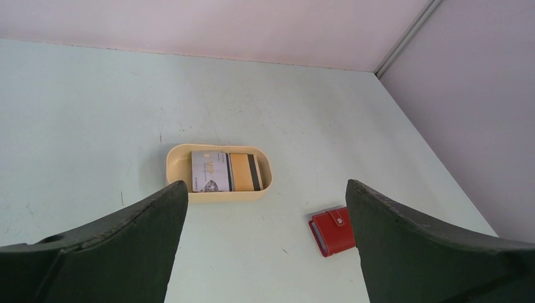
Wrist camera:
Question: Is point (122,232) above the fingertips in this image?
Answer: no

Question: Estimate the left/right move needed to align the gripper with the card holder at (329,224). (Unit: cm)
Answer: right: 11.7

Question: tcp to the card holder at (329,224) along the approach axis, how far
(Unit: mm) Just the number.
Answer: 139

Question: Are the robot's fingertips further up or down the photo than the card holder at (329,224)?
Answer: up

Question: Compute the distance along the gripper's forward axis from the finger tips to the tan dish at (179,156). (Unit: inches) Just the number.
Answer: 8.8

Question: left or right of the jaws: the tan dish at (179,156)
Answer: left

